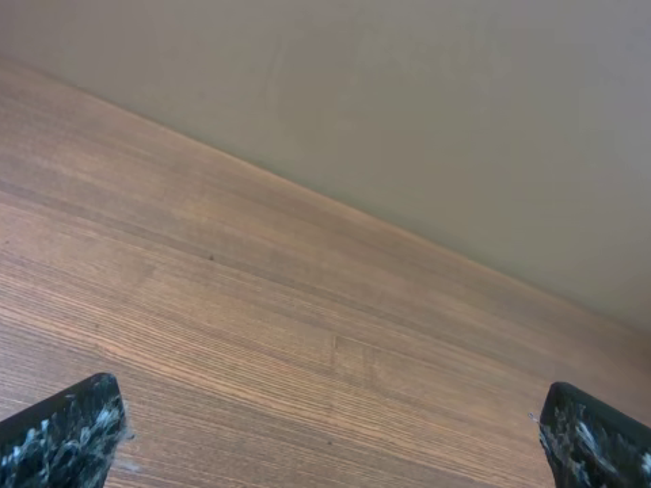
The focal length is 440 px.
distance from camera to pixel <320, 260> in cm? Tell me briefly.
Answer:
Maybe 48.2 centimetres.
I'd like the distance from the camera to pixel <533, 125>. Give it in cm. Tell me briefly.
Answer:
Approximately 57.2 centimetres.
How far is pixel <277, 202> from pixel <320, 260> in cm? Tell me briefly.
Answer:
Roughly 11.3 centimetres in a straight line.
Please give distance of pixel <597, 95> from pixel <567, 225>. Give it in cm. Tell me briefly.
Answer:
They're about 18.9 centimetres apart.
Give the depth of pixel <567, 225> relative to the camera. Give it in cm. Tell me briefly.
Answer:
About 64.3 centimetres.
